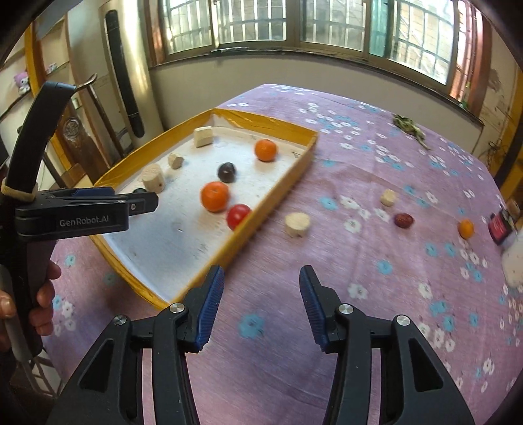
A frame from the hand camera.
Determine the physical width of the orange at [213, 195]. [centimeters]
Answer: 3.3cm.
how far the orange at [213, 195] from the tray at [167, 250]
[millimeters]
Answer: 80mm.
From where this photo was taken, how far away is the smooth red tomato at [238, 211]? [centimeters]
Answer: 20.4cm.
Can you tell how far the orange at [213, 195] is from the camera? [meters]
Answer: 0.220m.
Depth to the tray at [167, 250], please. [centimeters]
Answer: 20.4cm.
